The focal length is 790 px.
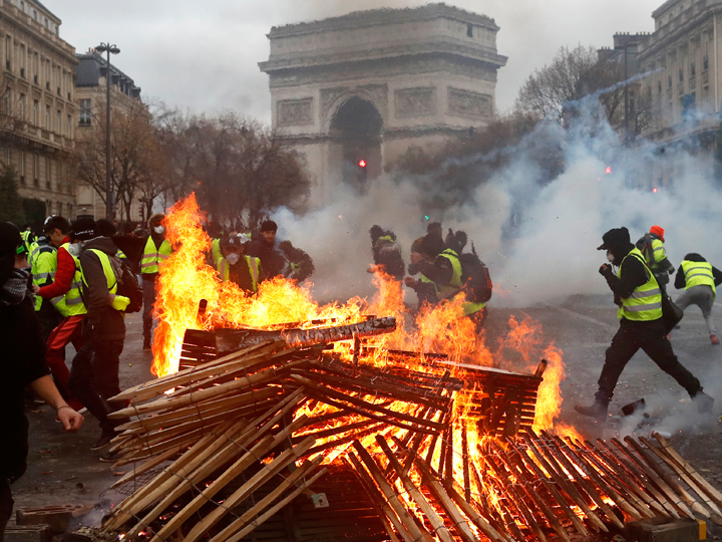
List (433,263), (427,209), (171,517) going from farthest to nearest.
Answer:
(427,209) > (433,263) > (171,517)

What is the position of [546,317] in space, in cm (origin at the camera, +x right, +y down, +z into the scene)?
(375, 95, 1614)

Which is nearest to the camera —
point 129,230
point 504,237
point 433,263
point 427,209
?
point 433,263

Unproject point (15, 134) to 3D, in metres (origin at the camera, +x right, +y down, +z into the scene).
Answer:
(-18.75, -7.38, 42.13)

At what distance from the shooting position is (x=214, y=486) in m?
3.91

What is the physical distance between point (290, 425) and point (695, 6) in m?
49.5

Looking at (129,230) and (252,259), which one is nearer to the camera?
(252,259)

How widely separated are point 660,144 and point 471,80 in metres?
17.2

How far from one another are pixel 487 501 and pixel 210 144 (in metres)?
41.7

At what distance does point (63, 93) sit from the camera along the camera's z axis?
200ft

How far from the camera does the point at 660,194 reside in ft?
101

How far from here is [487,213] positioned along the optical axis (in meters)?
35.3

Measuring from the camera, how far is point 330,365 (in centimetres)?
462

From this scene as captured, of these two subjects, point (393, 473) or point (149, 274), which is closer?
point (393, 473)

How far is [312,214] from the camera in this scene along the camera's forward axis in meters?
42.2

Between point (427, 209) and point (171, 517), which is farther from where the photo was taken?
point (427, 209)

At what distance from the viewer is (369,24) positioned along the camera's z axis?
34133 millimetres

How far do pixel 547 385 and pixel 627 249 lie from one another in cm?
167

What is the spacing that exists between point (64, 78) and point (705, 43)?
46.1 metres

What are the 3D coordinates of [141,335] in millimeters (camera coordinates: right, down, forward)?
(-3786, 1118, 13490)

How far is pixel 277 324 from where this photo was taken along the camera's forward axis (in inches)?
226

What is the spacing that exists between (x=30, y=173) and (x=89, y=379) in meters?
51.3

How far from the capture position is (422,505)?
3.92 meters
